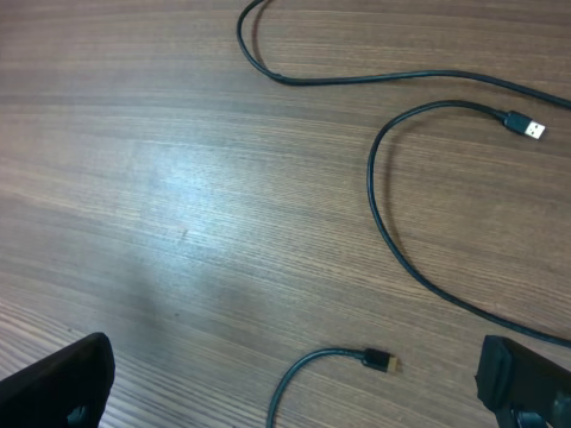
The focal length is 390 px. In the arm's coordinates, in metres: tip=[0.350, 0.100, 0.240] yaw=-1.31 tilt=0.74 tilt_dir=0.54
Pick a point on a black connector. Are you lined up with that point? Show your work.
Black connector: pixel (378, 360)
Going straight down, the gripper lands at: (374, 332)
Error right in the image ~ 0.003 m
Error up in the image ~ -0.023 m
Image right, in the arm's axes = (cos(yaw), sin(yaw)) = (cos(-1.31), sin(-1.31)) = (0.258, -0.966)
Image up, in the arm's axes = (-sin(yaw), cos(yaw)) = (0.966, 0.258)
Move = error right * image right + error up * image up = 0.003 * (0.258, -0.966) + (-0.023) * (0.966, 0.258) = (-0.021, -0.009) m
Target = tip + move = (0.350, 0.100) + (-0.021, -0.009) = (0.329, 0.091) m
Length of the move = sqrt((-0.021)**2 + (-0.009)**2) = 0.023 m
Lined up (within 0.02 m)? 0.023 >= 0.02, so no
